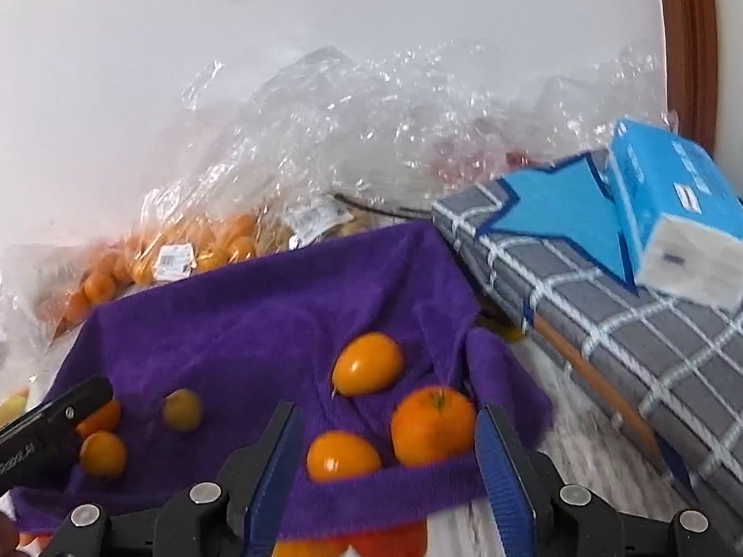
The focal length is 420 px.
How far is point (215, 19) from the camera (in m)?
0.34
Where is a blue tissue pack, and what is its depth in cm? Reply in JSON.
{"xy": [692, 239], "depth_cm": 19.3}
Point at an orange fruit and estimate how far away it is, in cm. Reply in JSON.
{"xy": [371, 364], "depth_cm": 22.9}
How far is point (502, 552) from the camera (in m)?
0.16
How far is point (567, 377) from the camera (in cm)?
22.6
